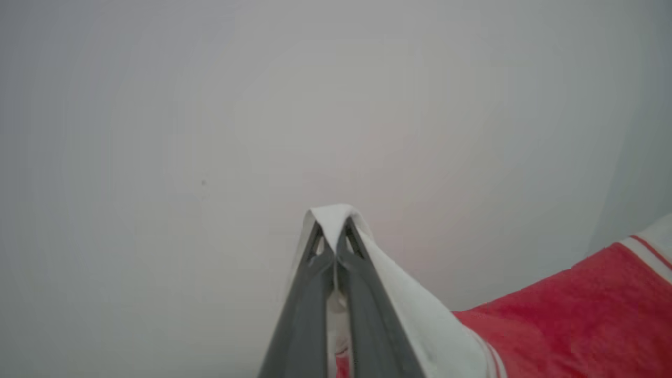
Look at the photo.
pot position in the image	not visible
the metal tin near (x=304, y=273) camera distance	not in view
the spot at (x=196, y=172) camera depth	0.336 m
